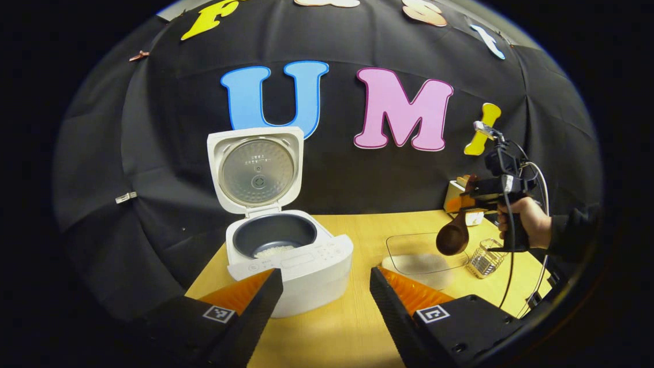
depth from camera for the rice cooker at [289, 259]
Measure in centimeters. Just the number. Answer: 26.4
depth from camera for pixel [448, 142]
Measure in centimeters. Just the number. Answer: 58.5
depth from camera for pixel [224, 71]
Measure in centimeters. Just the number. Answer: 41.3
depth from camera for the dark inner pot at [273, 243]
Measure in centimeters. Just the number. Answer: 49.9
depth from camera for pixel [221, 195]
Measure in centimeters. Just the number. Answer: 40.8
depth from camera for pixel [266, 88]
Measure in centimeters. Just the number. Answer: 46.3
